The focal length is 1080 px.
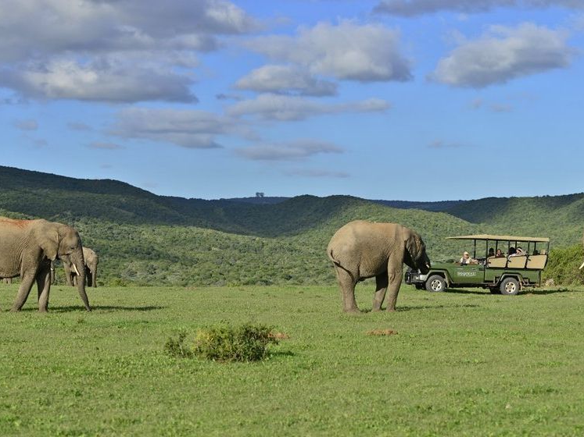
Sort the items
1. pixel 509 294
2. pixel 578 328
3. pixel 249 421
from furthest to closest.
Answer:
1. pixel 509 294
2. pixel 578 328
3. pixel 249 421

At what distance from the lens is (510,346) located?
2196 centimetres

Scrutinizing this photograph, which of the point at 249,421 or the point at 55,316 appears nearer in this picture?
the point at 249,421

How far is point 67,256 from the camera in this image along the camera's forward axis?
29.9 m

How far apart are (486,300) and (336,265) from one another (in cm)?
1016

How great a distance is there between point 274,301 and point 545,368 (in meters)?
19.2

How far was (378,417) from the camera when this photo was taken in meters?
14.0

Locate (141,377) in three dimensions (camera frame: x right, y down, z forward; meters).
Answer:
(-2.45, 2.59, 17.51)

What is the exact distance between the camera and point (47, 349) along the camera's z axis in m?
21.0

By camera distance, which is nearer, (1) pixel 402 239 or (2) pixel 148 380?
(2) pixel 148 380

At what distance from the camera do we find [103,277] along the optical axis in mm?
69050

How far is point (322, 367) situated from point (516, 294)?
1013 inches

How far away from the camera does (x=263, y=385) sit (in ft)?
55.2

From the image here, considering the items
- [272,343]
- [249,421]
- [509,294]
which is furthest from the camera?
[509,294]

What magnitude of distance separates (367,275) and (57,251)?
339 inches

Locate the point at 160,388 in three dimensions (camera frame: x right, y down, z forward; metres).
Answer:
(-2.01, 2.61, 16.52)

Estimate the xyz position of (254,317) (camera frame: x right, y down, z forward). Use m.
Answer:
(-1.03, 2.72, 29.57)

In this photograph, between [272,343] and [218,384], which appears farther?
[272,343]

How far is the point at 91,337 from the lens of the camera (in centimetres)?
2320

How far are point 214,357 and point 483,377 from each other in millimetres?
4946

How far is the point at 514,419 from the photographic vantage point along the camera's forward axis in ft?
45.8

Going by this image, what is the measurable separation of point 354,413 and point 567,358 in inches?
285

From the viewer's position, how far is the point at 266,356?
1972cm
